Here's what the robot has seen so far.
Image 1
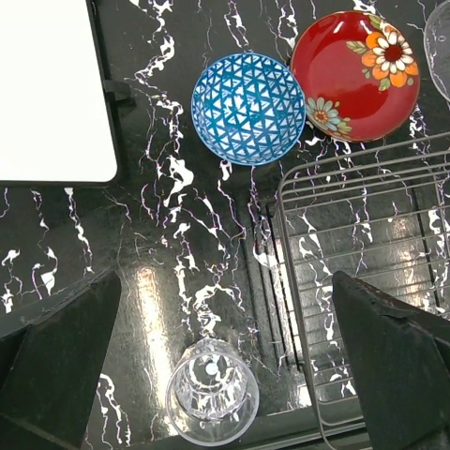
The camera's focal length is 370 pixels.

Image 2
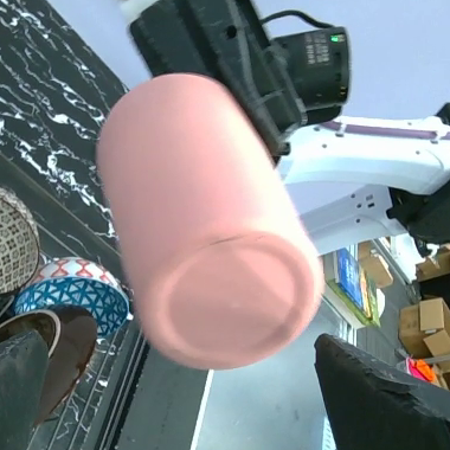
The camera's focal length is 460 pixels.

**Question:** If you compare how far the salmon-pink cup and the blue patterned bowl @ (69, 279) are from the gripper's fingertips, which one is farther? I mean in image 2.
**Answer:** blue patterned bowl

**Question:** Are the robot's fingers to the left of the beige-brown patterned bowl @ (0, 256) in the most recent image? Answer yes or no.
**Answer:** No

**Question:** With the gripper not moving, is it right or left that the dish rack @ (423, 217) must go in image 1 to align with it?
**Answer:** left

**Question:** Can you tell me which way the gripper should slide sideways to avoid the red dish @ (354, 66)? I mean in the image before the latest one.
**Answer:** left

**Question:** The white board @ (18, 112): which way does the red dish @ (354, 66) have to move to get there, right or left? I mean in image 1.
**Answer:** left

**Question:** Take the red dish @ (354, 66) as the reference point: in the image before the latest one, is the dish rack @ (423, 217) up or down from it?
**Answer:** down

